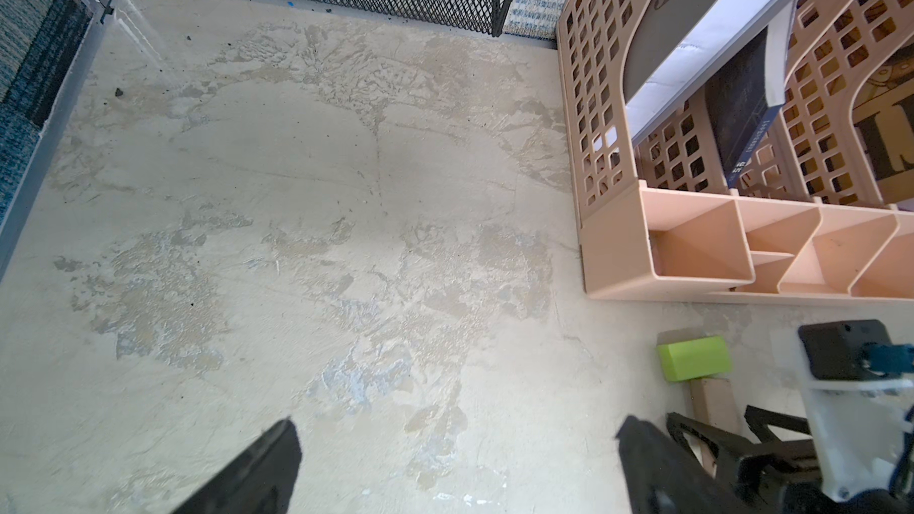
<question>how far ahead along the gripper direction is the green block
No need to be exact. Don't use digits.</question>
<answer>one hundred sixty-five millimetres</answer>
<question>Need the left-right offset of the green block wrt the fingertips. No need to be exact. Don't use digits.</question>
<answer>two hundred two millimetres to the right</answer>
